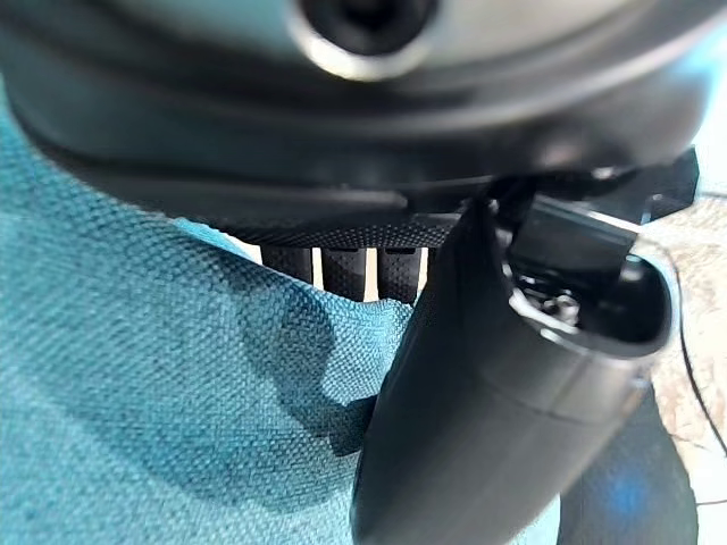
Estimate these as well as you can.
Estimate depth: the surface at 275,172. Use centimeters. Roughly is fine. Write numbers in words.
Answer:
Seven centimetres.
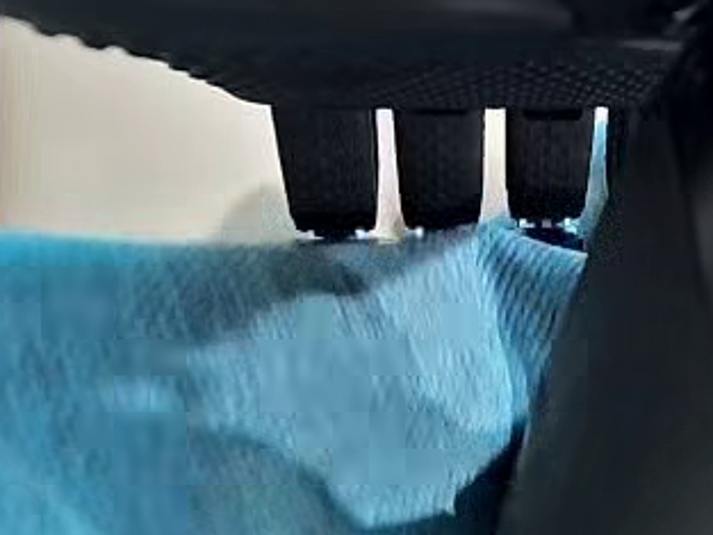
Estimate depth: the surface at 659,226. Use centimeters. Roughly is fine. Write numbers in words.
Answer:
Six centimetres.
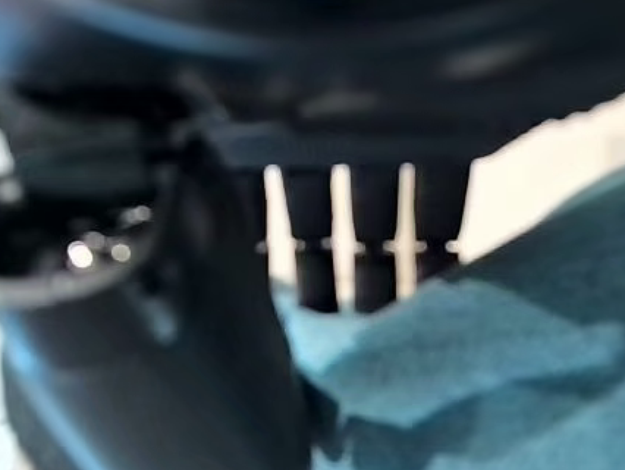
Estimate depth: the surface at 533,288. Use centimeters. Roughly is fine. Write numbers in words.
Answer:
Ten centimetres.
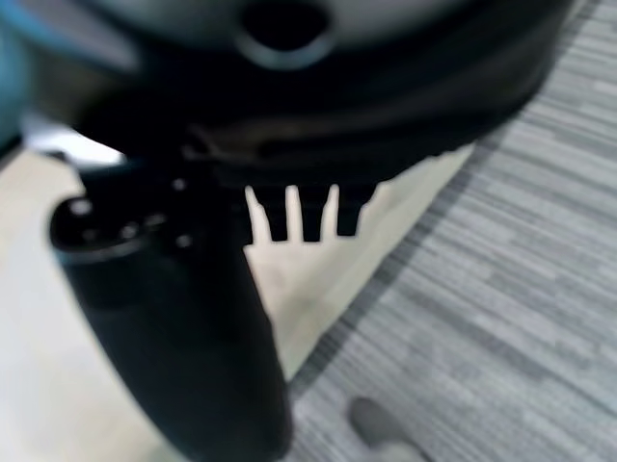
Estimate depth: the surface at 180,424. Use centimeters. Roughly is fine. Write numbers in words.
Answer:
Eight centimetres.
